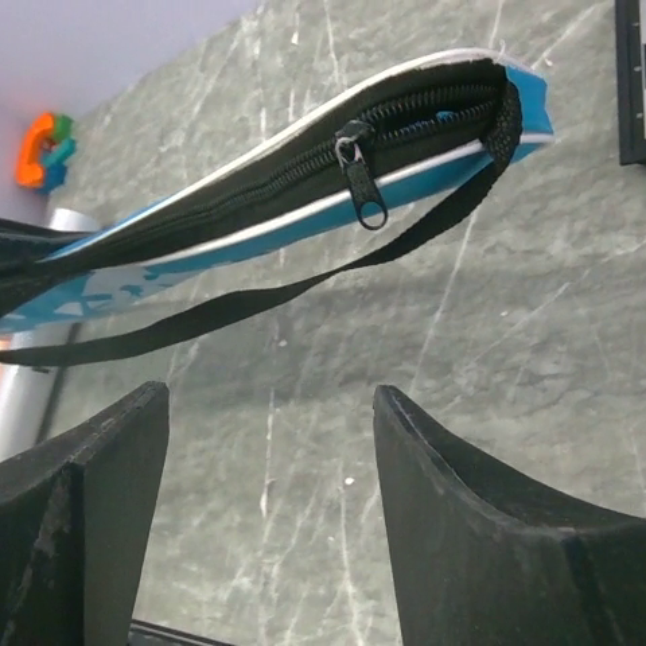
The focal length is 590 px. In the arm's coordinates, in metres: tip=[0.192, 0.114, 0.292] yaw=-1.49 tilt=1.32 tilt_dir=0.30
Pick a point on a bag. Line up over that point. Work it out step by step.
Bag: pixel (443, 115)
Going straight down, the gripper lands at: (578, 482)
Offset right in the image ≈ 0.047 m, after correcting for the viewing angle (in raw pixels, the point is left of the landing spot)
Offset up in the image ≈ 0.075 m
Image right, in the arm's axes = (cos(yaw), sin(yaw)) = (cos(-1.49), sin(-1.49)) = (0.081, -0.997)
Image up, in the arm's axes = (-sin(yaw), cos(yaw)) = (0.997, 0.081)
Move = offset right * image right + offset up * image up = 0.047 * (0.081, -0.997) + 0.075 * (0.997, 0.081) = (0.079, -0.041) m
Goal = tip + move = (0.192, 0.114) + (0.079, -0.041) = (0.271, 0.073) m
Distance to move = sqrt(0.079^2 + (-0.041)^2) = 0.089 m
Already lined up (within 0.02 m)? 0.089 >= 0.02, so no
